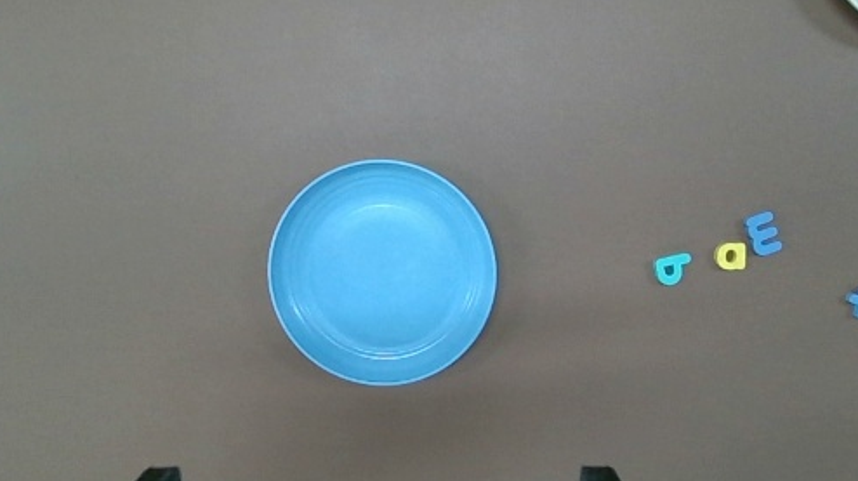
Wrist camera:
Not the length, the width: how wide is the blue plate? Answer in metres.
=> I'd say 0.20 m.
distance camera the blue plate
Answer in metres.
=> 0.60 m.
